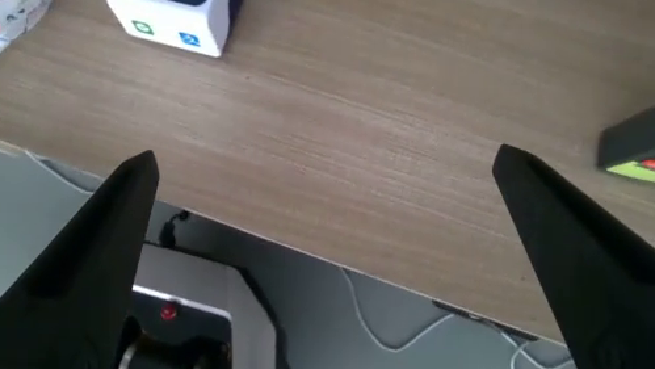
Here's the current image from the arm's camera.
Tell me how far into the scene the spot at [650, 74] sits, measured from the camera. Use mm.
About 385 mm.
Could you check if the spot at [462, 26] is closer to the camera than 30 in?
Yes.
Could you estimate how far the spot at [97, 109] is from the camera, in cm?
About 38.0 cm.
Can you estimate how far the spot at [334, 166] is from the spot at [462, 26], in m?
About 0.171 m.
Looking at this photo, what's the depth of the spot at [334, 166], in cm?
About 36.9 cm.
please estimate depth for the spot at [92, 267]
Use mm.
About 78 mm.
